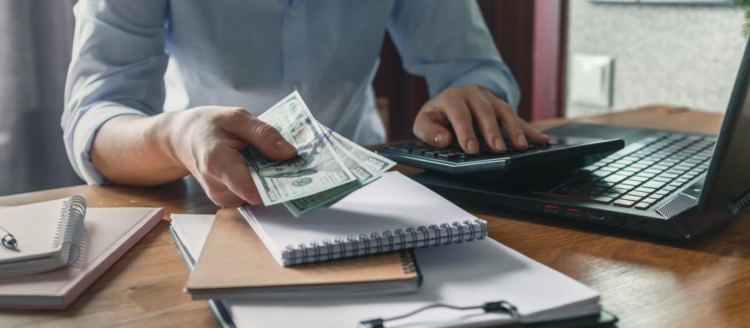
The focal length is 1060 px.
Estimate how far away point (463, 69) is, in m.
1.212
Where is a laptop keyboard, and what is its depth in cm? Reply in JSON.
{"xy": [637, 171], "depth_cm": 85.6}
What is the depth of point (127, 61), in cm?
101.0
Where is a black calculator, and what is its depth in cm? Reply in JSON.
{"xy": [496, 160], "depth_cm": 78.6}
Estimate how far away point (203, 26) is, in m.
1.104
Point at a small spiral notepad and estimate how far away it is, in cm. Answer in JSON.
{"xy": [366, 223], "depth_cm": 69.2}
